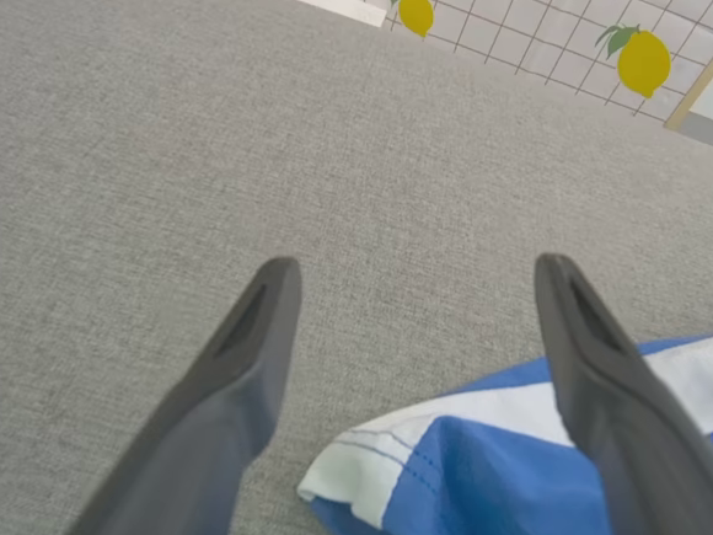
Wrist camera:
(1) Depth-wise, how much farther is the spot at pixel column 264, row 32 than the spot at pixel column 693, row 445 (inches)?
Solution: Approximately 9.9 inches
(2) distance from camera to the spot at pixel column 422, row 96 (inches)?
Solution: Approximately 12.4 inches
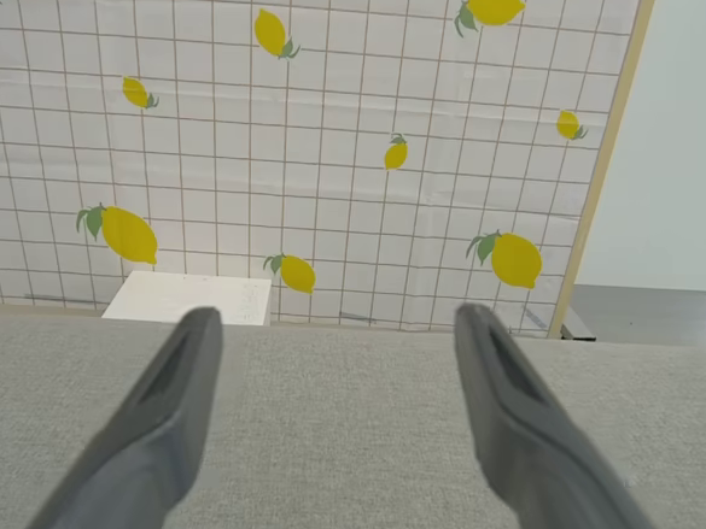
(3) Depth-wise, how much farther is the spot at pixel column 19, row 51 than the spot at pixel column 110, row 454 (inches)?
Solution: Approximately 26.3 inches
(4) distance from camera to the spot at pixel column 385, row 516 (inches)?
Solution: Approximately 9.9 inches
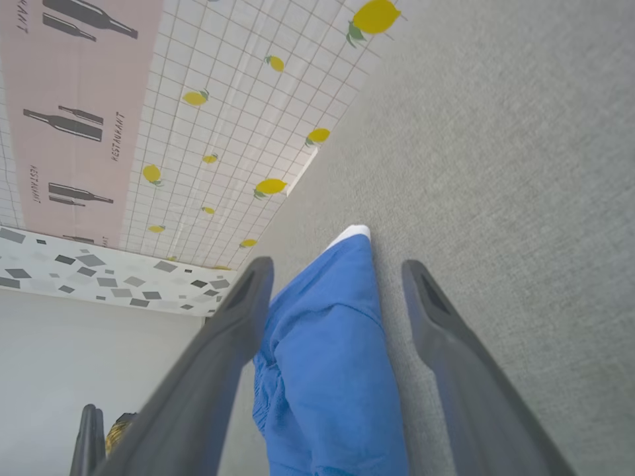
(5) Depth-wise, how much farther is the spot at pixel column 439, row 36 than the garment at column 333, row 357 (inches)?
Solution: Approximately 2.6 inches
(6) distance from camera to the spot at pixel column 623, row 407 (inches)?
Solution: Approximately 4.4 inches
